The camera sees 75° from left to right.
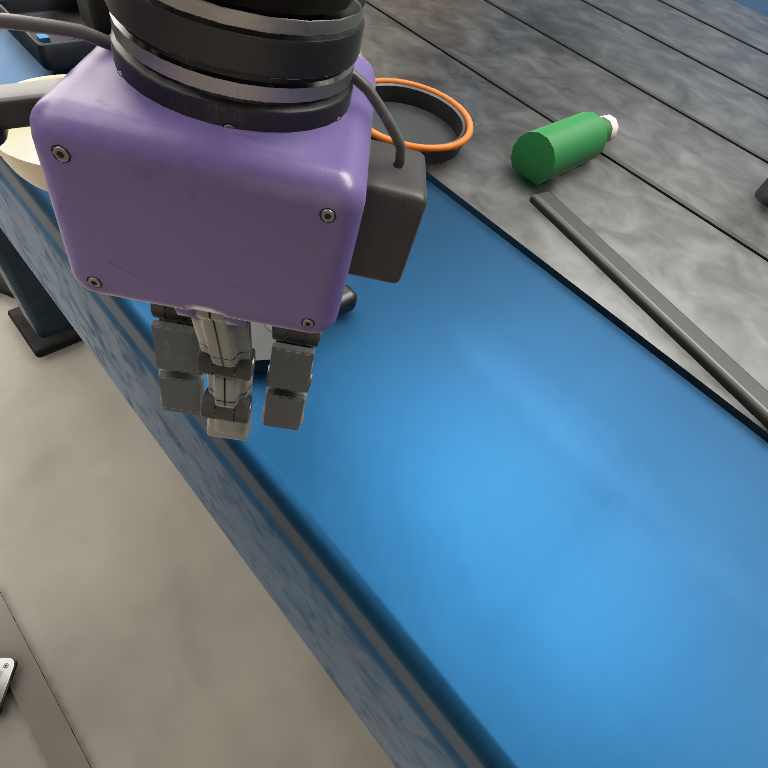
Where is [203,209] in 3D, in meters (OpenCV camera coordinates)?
(-0.045, -0.044, 0.126)

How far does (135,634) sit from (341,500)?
95.6cm

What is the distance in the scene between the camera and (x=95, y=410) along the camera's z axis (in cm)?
129.8

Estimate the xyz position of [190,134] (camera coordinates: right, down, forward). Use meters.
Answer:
(-0.045, -0.058, 0.118)

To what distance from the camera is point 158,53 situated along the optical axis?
115mm

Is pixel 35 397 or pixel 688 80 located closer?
pixel 688 80

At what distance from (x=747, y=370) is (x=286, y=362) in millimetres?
457

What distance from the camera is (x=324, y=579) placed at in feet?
1.082

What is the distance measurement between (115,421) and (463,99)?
111.2 cm

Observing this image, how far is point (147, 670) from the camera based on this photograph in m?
1.000

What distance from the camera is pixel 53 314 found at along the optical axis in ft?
4.332

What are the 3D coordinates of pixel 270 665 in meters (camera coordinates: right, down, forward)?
(-0.236, 0.586, 1.045)

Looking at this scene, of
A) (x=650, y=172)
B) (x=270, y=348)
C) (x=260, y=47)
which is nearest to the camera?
(x=260, y=47)

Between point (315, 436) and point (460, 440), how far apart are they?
0.108 meters

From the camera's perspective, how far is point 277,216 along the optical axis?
0.127 m

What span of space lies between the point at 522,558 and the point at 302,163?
0.292 meters

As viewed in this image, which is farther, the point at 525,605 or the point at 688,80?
the point at 688,80

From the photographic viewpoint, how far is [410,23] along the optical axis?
82.4 centimetres

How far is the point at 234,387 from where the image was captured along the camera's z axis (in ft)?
0.743

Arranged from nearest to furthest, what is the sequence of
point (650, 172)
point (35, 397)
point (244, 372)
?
point (244, 372) < point (650, 172) < point (35, 397)

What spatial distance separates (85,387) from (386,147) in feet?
4.625

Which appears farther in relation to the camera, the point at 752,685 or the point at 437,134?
the point at 437,134

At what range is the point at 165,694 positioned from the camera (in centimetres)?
98.3
